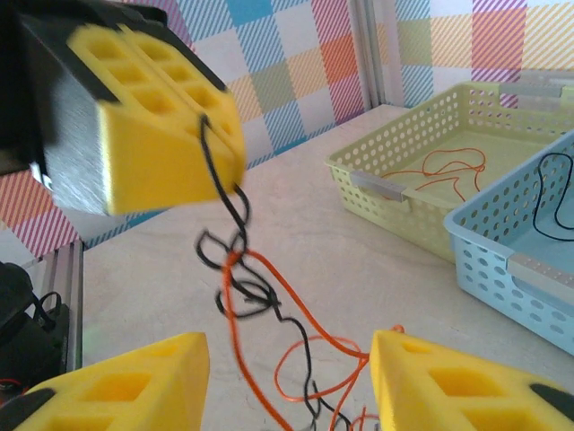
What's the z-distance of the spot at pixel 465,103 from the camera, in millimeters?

roughly 555mm

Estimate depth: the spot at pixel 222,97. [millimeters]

roughly 120mm

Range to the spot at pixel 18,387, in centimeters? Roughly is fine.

roughly 38cm

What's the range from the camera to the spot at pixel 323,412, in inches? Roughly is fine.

roughly 11in

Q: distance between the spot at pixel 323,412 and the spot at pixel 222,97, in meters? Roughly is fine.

roughly 0.26m

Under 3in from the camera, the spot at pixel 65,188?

nope

